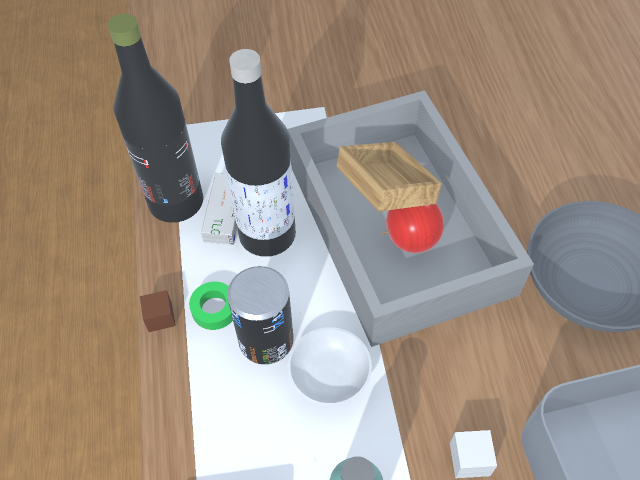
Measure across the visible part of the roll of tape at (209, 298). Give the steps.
Physical size ≈ 6.1 cm
Opposite edges: (207, 282), (213, 329)
Apparent size = sqrt((213 - 207)^2 + (329 - 282)^2) = 47 px
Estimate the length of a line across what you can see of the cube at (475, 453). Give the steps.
Physical size ≈ 4.5 cm
Opposite edges: (452, 455), (494, 452)
Apparent size = sqrt((494 - 452)^2 + (455 - 452)^2) = 42 px
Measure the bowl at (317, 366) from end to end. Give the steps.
Physical size ≈ 9.5 cm
Opposite edges: (288, 366), (371, 366)
Apparent size = 371 - 288 = 83 px
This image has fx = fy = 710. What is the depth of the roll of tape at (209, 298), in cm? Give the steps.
Depth = focal length * physical size / apparent size = 710 * 6.1 / 47 = 92.1 cm
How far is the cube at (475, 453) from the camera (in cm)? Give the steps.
Depth = focal length * physical size / apparent size = 710 * 4.5 / 42 = 76.1 cm
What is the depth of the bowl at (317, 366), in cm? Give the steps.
Depth = focal length * physical size / apparent size = 710 * 9.5 / 83 = 81.3 cm
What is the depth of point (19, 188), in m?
2.071
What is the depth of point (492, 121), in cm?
105.2
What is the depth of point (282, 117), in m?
1.060
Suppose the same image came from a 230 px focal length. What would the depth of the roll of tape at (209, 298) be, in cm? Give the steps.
Depth = focal length * physical size / apparent size = 230 * 6.1 / 47 = 29.9 cm
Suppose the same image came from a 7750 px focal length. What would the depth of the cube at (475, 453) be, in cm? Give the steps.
Depth = focal length * physical size / apparent size = 7750 * 4.5 / 42 = 830.4 cm
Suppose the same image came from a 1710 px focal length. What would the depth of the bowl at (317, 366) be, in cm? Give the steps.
Depth = focal length * physical size / apparent size = 1710 * 9.5 / 83 = 195.7 cm
